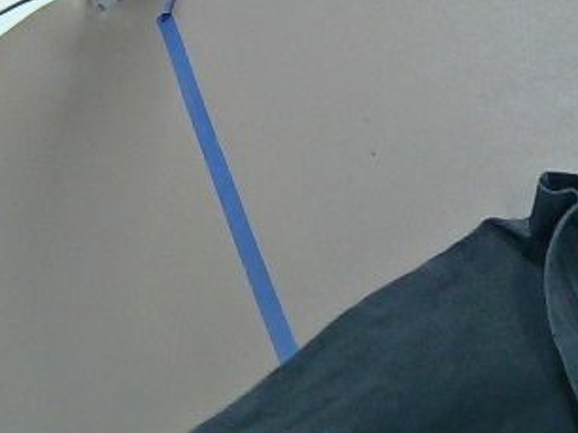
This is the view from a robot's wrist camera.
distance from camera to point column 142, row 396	40cm
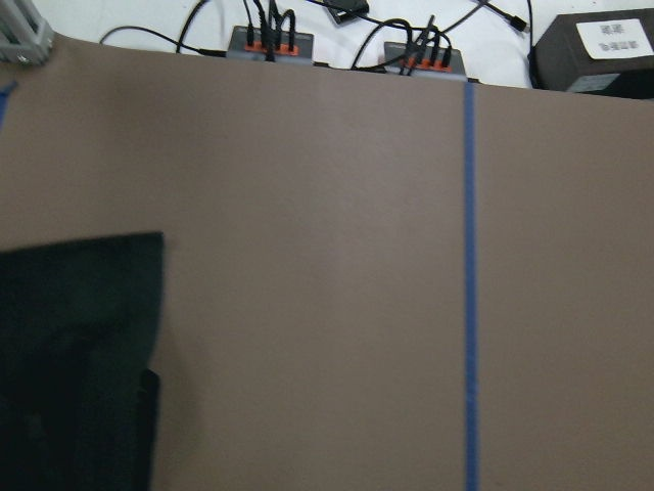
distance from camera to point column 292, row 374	35cm
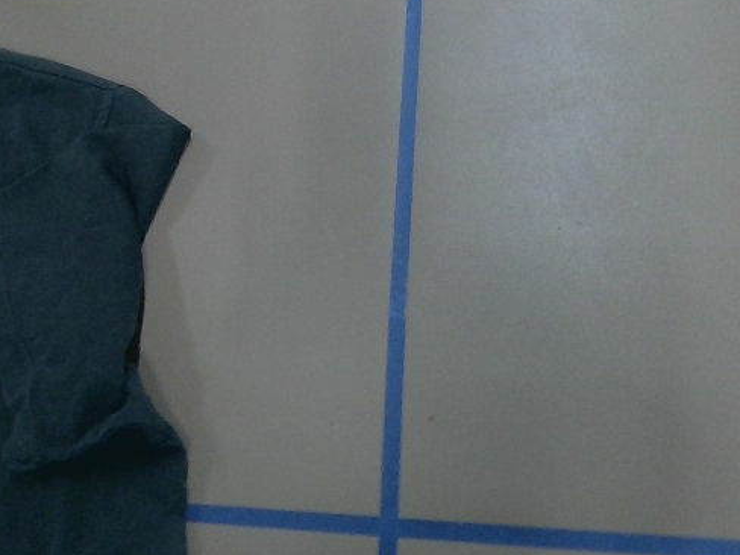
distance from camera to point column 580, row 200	40cm
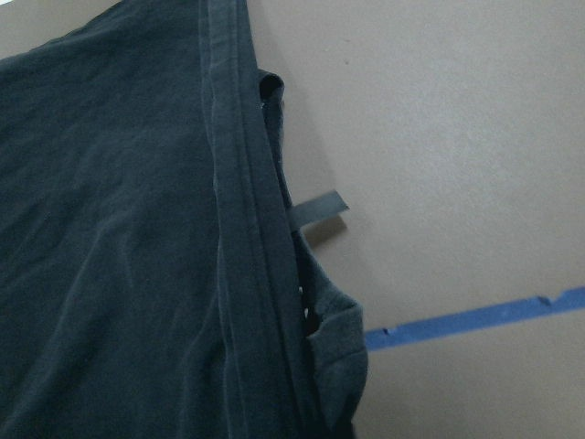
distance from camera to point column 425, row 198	23cm
